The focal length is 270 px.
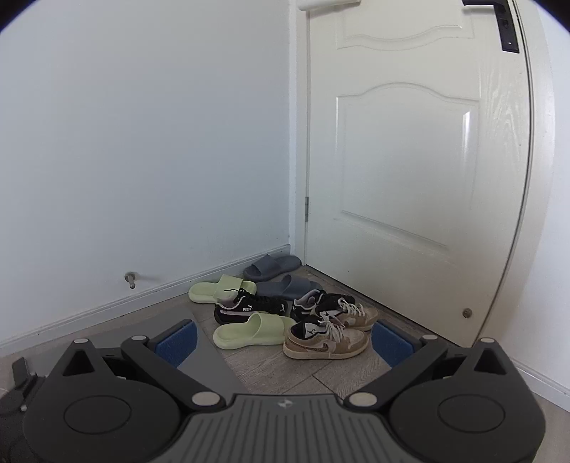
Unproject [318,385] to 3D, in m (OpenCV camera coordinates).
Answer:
(0.083, 0.338, 0.630)

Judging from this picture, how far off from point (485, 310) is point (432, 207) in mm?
347

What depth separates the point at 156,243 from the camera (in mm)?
846

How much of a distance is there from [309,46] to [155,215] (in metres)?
0.865

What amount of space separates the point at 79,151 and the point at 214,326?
0.712 m

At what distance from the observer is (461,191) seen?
0.590 metres

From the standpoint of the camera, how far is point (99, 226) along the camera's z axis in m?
0.687

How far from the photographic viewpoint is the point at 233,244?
1.068 meters

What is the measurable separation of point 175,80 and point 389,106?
684mm

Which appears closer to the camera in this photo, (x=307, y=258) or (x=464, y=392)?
(x=464, y=392)

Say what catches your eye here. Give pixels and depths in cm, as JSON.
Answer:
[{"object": "small metal door stop", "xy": [130, 279], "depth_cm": 80.2}, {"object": "plain pale wall", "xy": [142, 142], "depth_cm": 68.5}, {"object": "black suede sneaker", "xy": [249, 309], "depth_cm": 83.1}]

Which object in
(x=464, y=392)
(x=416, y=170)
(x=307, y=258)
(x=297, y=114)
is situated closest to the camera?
(x=464, y=392)

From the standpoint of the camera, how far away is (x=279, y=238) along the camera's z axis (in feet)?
3.988

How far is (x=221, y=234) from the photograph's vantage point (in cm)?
101.0

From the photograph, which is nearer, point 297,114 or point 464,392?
point 464,392

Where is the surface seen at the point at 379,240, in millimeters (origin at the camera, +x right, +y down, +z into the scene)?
(314, -55, 861)

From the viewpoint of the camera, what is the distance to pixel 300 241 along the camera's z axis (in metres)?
1.174

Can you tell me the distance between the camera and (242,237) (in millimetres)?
1083
